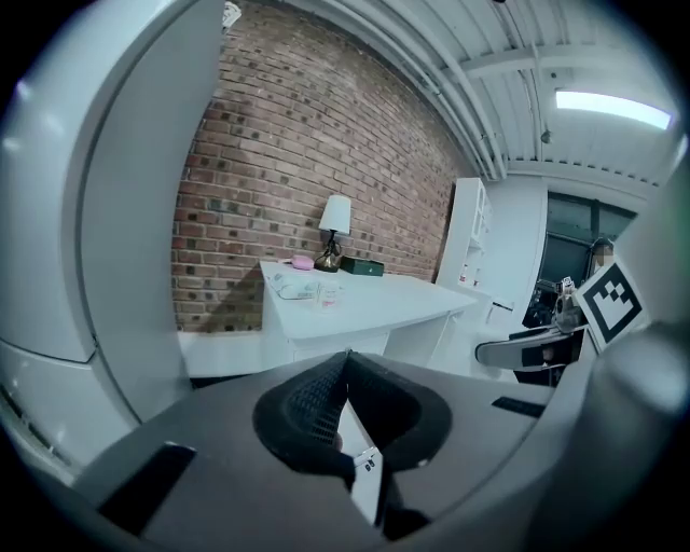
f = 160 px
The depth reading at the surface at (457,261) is 5.5 ft.
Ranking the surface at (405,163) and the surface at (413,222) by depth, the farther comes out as the surface at (413,222).
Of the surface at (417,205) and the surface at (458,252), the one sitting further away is the surface at (458,252).
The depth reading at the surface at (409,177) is 4.1 ft.
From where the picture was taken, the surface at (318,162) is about 2.6 ft away.
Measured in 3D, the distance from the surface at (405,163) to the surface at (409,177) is 0.4 ft.
